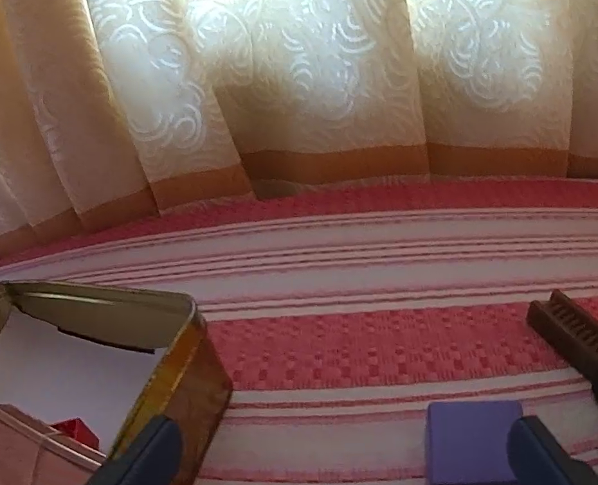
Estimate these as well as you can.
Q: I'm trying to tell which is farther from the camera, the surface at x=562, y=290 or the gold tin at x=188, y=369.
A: the surface at x=562, y=290
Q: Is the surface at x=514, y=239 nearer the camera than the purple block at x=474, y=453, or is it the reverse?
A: the purple block at x=474, y=453
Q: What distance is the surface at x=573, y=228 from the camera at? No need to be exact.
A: approx. 26 cm
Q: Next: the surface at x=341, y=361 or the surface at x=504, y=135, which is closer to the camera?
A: the surface at x=341, y=361
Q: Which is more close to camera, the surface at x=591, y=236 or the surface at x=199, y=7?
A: the surface at x=591, y=236
